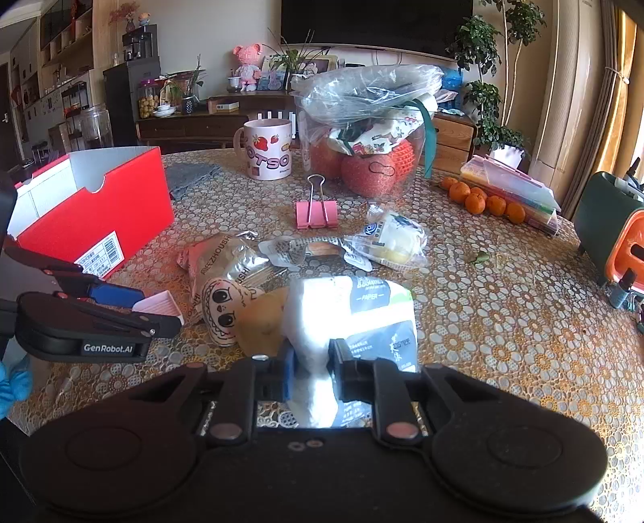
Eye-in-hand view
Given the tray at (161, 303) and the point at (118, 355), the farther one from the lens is the tray at (161, 303).
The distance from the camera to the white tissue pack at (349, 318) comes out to one hundred thirty-seven millimetres.
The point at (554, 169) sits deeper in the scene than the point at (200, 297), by eight hundred ninety-one millimetres.
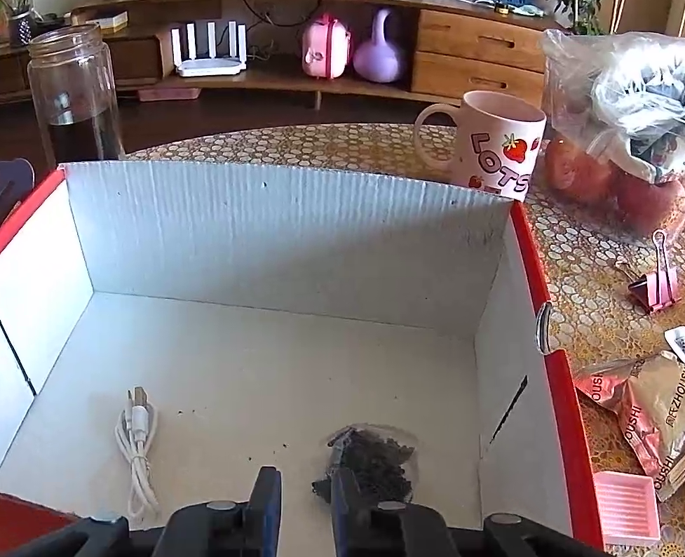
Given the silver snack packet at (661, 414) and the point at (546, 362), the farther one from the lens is the silver snack packet at (661, 414).
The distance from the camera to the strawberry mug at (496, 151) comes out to four hundred forty-six millimetres.
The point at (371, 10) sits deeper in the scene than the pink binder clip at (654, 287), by one thousand two hundred seven millimetres.
